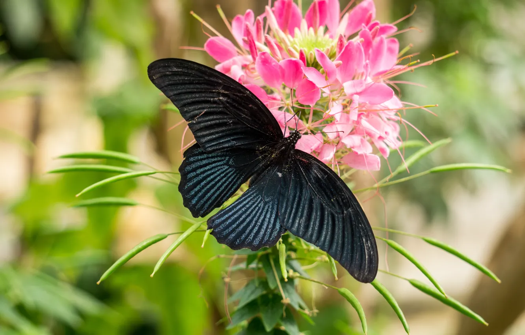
In this photo, does the green seed pod at 132,254 lie less than 0.1 metres from the point the shot was taken from? Reply YES or NO. Answer: NO
How far is the black butterfly at 265,168 to the green seed pod at 132,254 (m)? Number only. Answer: 0.069
The black butterfly at 265,168 — depth (m)? Number only. Answer: 0.296
